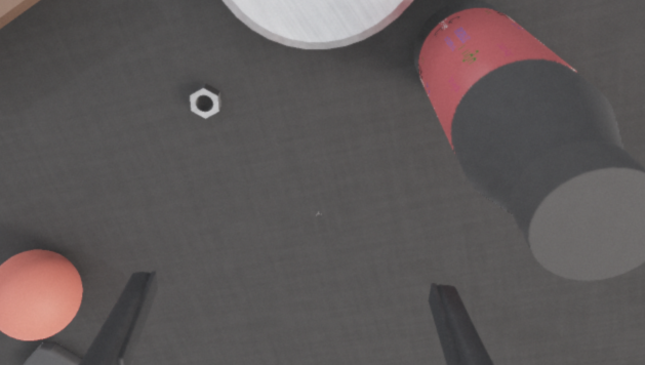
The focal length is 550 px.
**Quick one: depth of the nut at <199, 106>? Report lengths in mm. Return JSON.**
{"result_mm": 251}

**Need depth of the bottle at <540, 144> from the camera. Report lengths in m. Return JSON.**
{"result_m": 0.137}

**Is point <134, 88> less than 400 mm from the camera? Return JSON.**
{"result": true}

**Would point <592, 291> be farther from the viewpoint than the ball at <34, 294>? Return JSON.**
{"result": true}

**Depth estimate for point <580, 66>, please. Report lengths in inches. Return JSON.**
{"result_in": 9.7}

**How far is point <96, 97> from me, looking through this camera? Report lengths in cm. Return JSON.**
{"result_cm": 25.2}

